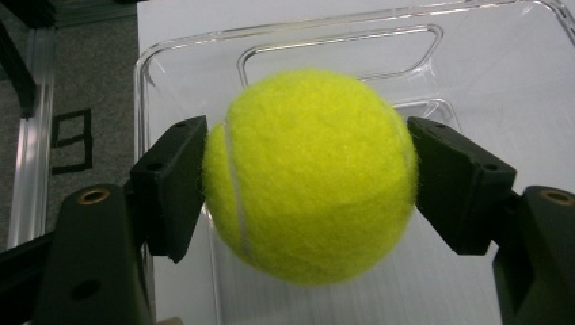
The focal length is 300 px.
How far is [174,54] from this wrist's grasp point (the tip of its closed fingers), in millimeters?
59

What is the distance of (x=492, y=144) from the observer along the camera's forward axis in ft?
0.560

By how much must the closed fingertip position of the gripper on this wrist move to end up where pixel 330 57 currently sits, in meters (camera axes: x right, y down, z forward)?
(0.023, -0.062, 0.080)

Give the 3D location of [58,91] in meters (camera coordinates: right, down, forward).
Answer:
(-0.753, -0.236, 0.962)

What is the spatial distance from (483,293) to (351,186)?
0.432 ft

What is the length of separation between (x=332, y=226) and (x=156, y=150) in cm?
5.2

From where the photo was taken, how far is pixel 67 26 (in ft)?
3.423

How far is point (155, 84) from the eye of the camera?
117 mm

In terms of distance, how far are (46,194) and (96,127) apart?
238 mm

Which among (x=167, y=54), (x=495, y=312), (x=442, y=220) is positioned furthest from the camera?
(x=495, y=312)

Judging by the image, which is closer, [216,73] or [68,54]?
[216,73]

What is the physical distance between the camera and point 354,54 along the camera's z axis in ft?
0.621

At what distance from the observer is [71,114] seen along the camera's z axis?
0.937 meters

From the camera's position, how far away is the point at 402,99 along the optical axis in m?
0.180

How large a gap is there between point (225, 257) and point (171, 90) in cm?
8.6

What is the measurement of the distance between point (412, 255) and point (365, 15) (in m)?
0.116

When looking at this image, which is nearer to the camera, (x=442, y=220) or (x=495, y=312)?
(x=442, y=220)

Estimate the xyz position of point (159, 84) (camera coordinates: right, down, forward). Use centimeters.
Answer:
(-5.2, -3.2, 11.9)

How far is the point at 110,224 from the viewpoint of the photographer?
0.063 m

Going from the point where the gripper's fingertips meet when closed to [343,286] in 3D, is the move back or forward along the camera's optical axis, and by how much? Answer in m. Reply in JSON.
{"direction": "forward", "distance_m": 0.039}

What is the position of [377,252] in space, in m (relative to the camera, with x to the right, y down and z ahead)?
(0.022, 0.022, 0.073)

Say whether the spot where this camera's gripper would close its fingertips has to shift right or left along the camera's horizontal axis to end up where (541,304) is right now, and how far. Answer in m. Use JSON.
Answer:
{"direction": "right", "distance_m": 0.043}

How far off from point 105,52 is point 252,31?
1144mm

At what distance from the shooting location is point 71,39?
3.368 ft

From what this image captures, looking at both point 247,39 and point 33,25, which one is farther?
point 33,25

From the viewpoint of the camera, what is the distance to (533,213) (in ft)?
0.216

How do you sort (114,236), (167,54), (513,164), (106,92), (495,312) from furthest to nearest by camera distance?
(106,92)
(513,164)
(495,312)
(167,54)
(114,236)
